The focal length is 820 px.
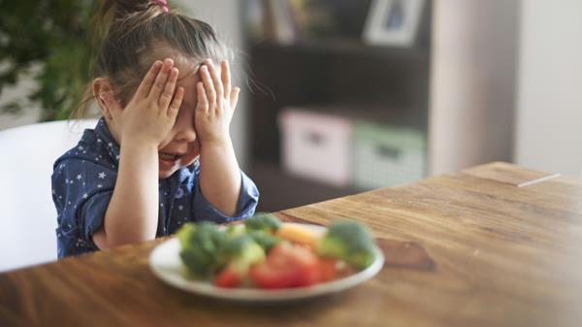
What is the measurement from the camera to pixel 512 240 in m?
0.96

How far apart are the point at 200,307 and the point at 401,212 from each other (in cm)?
41

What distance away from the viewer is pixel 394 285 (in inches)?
31.8

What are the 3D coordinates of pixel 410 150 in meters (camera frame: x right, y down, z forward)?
(0.38, -0.04, 2.59)

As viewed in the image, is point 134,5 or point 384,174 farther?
point 384,174

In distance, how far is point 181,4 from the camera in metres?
2.87

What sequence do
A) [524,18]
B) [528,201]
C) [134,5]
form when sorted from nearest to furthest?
[528,201] < [134,5] < [524,18]

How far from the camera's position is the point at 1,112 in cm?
257

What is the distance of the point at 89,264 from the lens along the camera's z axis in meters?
0.88

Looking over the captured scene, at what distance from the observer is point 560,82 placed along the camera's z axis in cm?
227

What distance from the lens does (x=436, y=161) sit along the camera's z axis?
2.49 metres

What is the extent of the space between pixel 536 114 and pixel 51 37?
146 centimetres

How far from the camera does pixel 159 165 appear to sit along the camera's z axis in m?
1.24

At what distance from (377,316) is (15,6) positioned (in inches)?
82.3

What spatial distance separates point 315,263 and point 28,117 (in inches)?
92.2

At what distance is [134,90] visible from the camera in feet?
3.99

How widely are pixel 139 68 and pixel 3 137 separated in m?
0.25

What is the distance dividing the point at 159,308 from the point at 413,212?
433mm

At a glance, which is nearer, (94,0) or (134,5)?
(134,5)

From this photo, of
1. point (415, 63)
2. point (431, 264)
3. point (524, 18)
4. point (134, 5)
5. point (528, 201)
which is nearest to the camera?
point (431, 264)

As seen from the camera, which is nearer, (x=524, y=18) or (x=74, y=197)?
(x=74, y=197)

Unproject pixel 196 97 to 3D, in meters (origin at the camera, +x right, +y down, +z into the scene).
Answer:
(-0.13, -0.09, 1.15)

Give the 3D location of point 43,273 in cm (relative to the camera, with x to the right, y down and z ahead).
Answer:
(-26, 11, 86)
